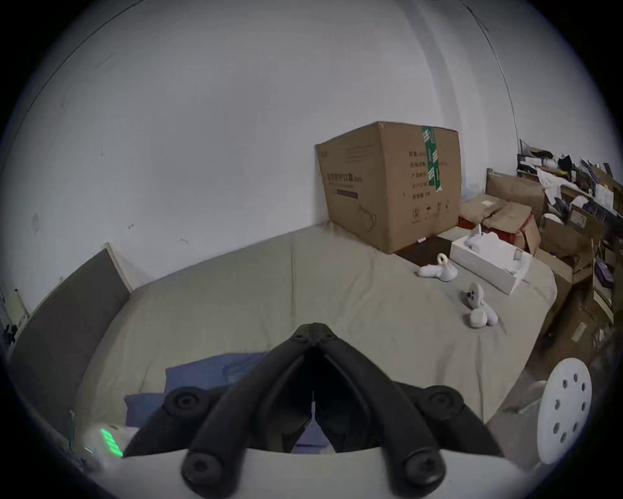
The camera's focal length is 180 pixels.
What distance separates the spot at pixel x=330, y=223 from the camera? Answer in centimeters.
Around 114.6cm.
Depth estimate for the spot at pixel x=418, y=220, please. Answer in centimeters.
Around 67.0cm.
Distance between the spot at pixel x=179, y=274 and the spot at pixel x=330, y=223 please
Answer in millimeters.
Around 988mm.
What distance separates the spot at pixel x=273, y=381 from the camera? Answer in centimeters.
Around 6.0cm.
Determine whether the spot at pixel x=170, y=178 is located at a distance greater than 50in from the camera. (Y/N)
N.
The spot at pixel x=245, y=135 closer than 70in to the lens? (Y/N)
Y.
